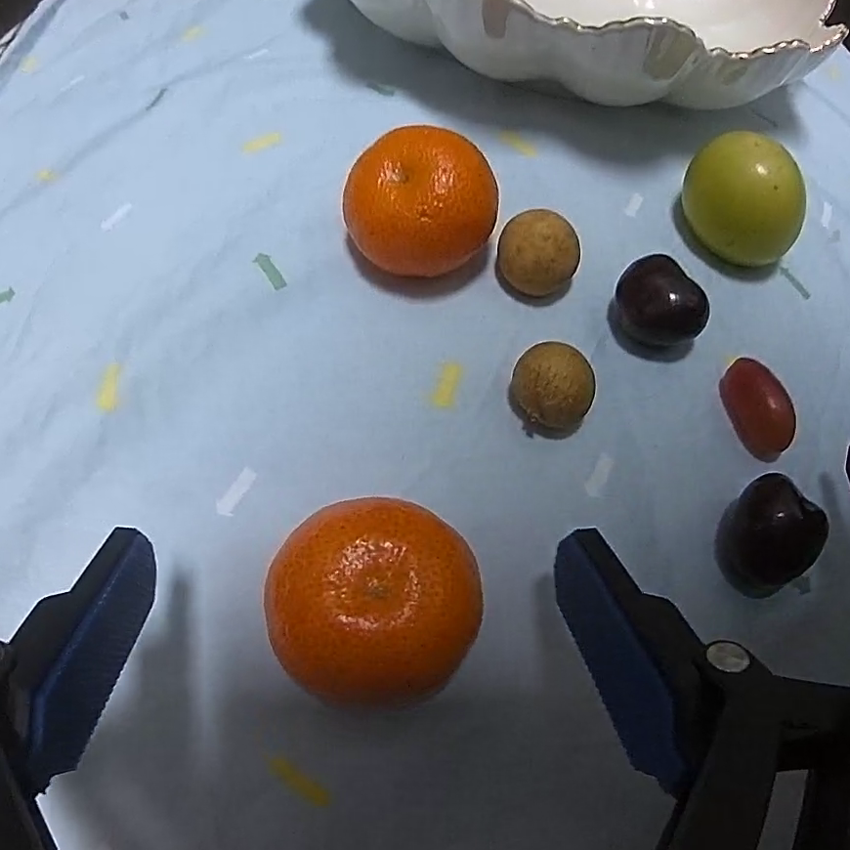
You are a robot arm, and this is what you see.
**If the arm picks up the red oval tomato at (758, 403) and sets it down on the tan round longan, is its sideways motion in the image rightward?
A) no
B) yes**
A

**If a sheet were pulled sideways across the picture so it covered the round orange mandarin at (374, 602) before the green round fruit at (743, 198), which side would it come from, right or left?
A) left
B) right**
A

**Imagine a barrier running down the left edge of the frame. Which would be nearer to it sideways, the tan round longan or the green round fruit at (743, 198)?
A) the green round fruit
B) the tan round longan**
B

**Would the round orange mandarin at (374, 602) lead if the round orange mandarin at (374, 602) and the tan round longan got reeled in toward the camera together?
A) no
B) yes**
B

**Would `dist(the round orange mandarin at (374, 602)) < dist(the tan round longan)` evaluate to true, with dist measured from the camera?
A) yes
B) no**
A

**If columns are counted from the image's left edge, is the round orange mandarin at (374, 602)'s column number minus the red oval tomato at (758, 403)'s positive or negative?
A) negative
B) positive**
A

